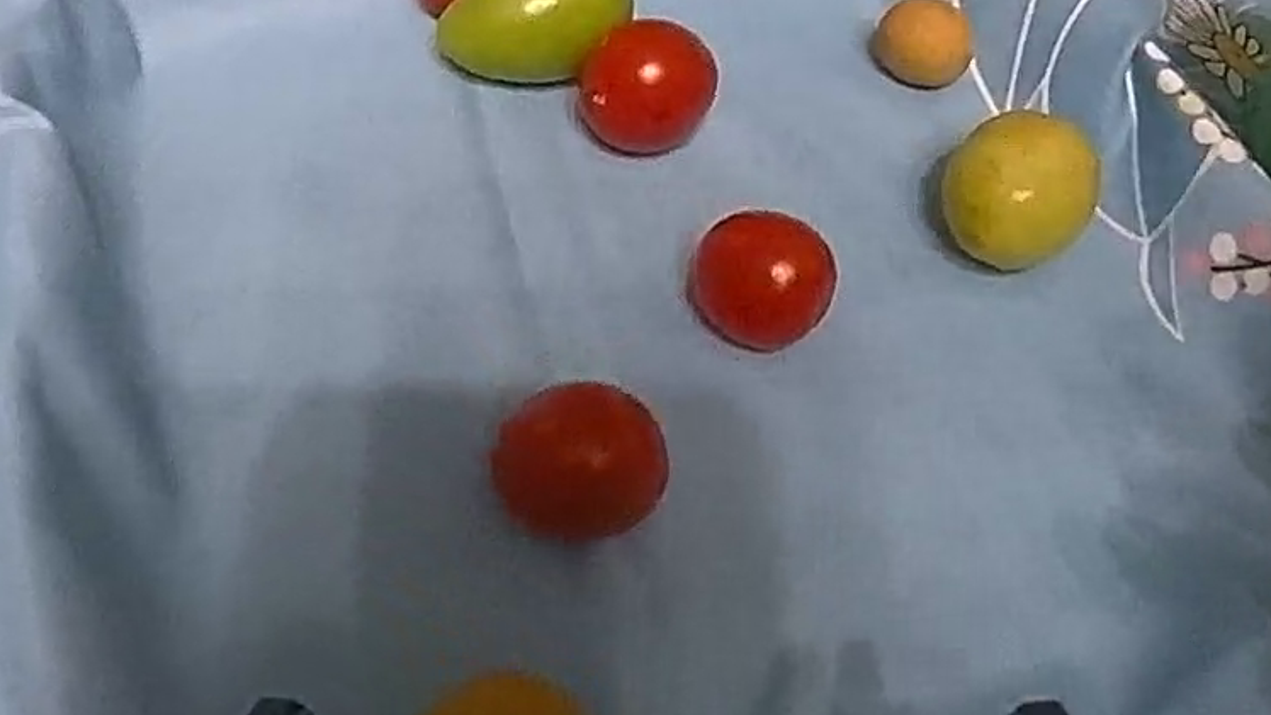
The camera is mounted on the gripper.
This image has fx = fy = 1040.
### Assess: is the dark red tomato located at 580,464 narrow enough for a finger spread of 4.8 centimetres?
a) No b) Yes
b)

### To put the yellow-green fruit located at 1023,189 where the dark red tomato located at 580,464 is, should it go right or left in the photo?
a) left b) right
a)

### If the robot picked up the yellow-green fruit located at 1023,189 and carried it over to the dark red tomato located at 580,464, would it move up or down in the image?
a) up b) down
b)

